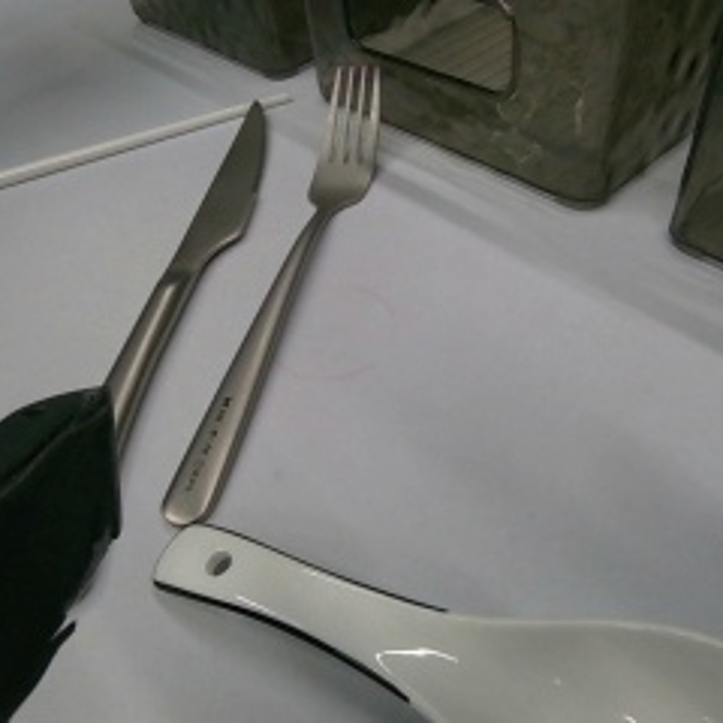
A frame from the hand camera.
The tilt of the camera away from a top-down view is 42 deg.
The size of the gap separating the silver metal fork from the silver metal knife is 1.9 cm.
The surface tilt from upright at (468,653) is 72 deg.
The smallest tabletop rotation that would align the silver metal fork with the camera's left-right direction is 79 deg.
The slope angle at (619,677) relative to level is 16 deg.
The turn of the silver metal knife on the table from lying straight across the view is 80 deg.
